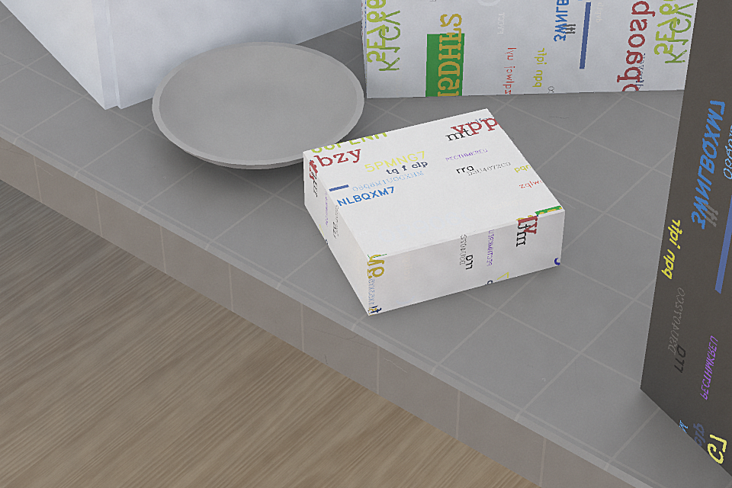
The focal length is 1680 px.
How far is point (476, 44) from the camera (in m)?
0.730
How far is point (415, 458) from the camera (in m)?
1.404
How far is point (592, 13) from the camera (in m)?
0.722
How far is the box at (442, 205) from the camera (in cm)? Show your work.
True size ≈ 8.8 cm
Edges: (324, 237), (540, 179)
Size in pixels = √((540 − 324)² + (237 − 179)²) = 224 px
Depth = focal length × true size ÷ size in pixels = 1680 × 8.8 ÷ 224 = 66.0 cm
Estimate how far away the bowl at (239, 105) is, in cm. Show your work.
True size ≈ 9.0 cm
Edges: (152, 105), (363, 105)
Size in pixels = 363 − 152 = 211 px
Depth = focal length × true size ÷ size in pixels = 1680 × 9.0 ÷ 211 = 71.7 cm
